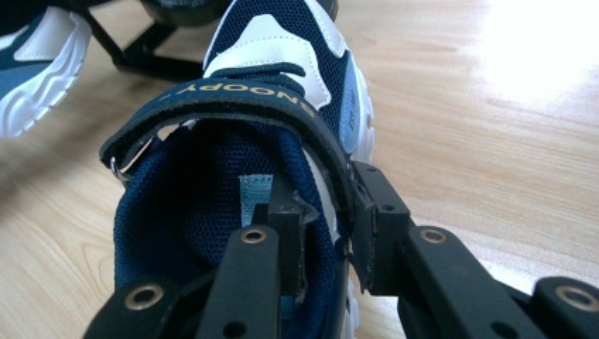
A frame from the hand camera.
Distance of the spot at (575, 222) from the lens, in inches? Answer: 6.5 in
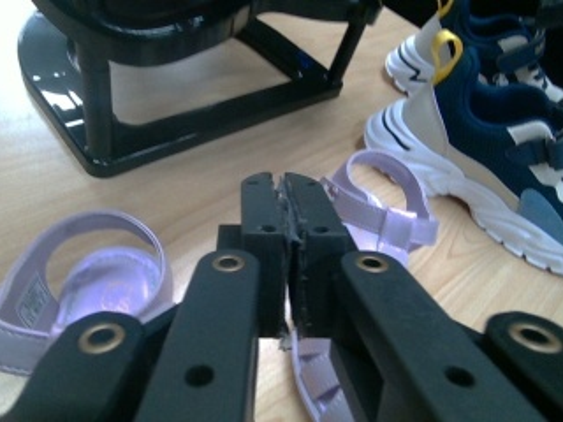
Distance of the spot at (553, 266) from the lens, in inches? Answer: 12.3 in
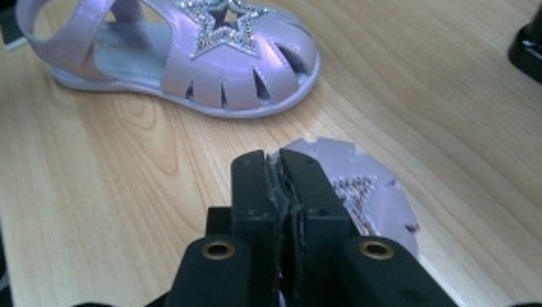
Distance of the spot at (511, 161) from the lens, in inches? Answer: 7.6 in
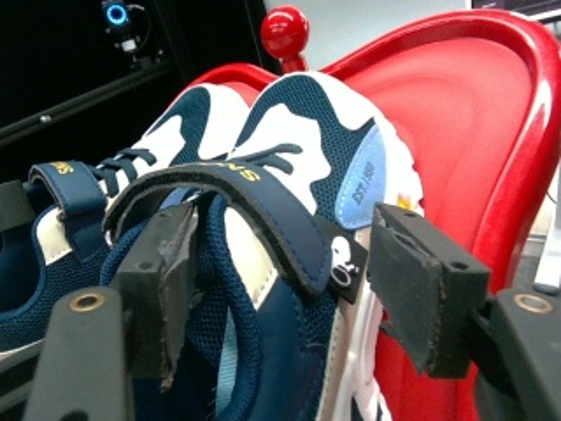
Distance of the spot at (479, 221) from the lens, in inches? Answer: 6.1 in
